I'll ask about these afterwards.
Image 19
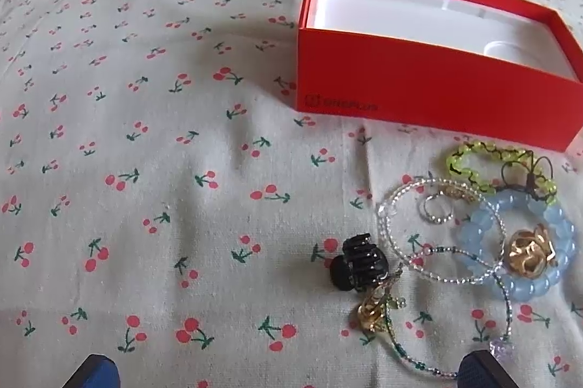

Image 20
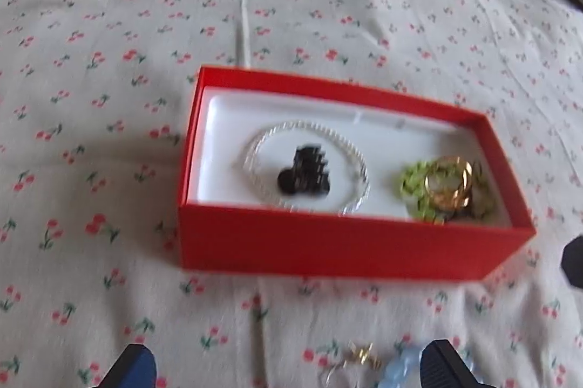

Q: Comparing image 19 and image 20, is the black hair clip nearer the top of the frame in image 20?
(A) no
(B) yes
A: B
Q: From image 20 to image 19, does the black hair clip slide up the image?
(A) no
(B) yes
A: A
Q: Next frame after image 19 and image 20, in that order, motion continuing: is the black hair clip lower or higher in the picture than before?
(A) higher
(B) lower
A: A
